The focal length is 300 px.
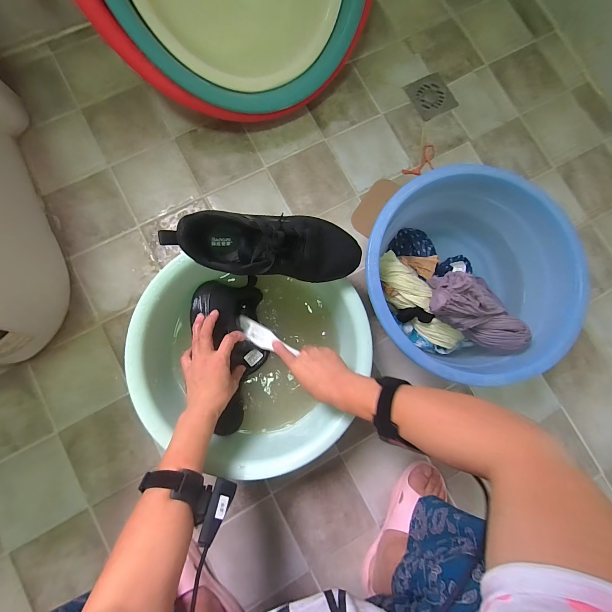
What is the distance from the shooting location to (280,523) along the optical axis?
573 millimetres

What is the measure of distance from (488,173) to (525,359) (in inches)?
12.27

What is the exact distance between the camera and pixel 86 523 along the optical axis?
0.563 metres

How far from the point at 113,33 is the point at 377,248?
1.826ft

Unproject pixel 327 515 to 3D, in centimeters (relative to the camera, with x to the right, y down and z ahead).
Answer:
(4.2, 40.6, 58.1)

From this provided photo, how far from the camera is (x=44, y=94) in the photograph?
66.1 centimetres

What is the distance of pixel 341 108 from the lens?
0.701 metres

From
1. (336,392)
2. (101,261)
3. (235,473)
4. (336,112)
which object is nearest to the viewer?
(336,392)

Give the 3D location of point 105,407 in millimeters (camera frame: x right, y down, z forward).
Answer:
(-394, 200, 591)

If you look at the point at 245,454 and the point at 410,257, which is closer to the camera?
the point at 245,454

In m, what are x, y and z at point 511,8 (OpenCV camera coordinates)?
(0.513, -0.743, 0.750)

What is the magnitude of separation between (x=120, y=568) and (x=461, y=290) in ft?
1.707

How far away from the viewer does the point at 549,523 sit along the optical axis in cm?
19.3

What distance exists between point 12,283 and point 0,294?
0.026 meters

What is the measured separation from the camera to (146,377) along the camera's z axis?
491 mm

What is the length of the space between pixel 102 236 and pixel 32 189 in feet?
0.512

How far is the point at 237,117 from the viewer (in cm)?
61.0

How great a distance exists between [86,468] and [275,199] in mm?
652

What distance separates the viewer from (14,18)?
62.1 centimetres

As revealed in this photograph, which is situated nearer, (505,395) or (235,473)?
(235,473)

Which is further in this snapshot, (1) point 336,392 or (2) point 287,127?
(2) point 287,127

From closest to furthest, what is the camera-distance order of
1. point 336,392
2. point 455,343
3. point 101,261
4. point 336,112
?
1. point 336,392
2. point 455,343
3. point 101,261
4. point 336,112

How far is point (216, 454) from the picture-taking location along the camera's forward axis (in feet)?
1.585
